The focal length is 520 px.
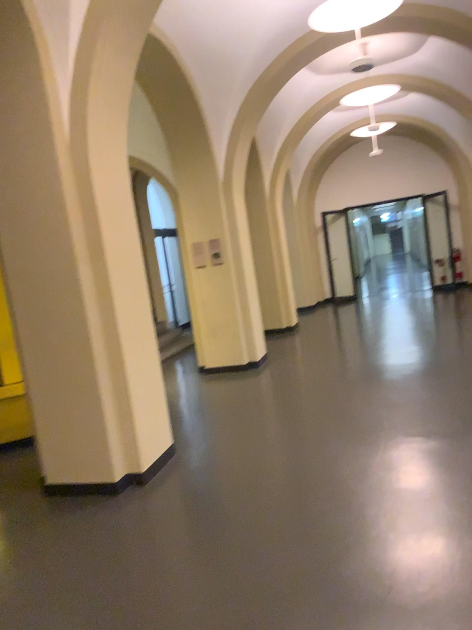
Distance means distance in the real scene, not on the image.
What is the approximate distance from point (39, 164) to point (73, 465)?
6.60 feet

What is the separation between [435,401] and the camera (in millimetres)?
4344

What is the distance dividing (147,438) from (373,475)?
156cm

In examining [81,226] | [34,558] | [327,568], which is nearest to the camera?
[327,568]

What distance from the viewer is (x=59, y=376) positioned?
3.54 m

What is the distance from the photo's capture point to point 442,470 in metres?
3.14

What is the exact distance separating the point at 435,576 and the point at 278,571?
67 cm

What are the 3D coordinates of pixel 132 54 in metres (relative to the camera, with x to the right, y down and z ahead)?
(-0.67, -1.67, 3.45)

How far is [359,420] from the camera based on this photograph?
4.15 m

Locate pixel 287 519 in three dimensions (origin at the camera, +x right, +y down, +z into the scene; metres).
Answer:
(0.28, 1.13, 2.81)

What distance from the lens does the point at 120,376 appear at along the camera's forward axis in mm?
3533

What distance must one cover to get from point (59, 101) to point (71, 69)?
210 mm

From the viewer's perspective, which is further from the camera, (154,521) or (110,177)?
(110,177)

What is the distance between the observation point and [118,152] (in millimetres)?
3633

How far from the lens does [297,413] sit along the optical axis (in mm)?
4551

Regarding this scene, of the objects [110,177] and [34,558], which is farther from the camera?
[110,177]

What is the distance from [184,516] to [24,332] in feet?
5.41

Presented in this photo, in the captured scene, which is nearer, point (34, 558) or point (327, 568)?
point (327, 568)

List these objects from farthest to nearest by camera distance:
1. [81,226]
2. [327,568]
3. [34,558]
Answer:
[81,226]
[34,558]
[327,568]

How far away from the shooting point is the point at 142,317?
12.0 ft

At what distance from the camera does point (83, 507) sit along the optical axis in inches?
131

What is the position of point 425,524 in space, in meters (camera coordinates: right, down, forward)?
(0.94, 1.06, 2.59)

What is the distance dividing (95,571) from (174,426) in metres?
1.97
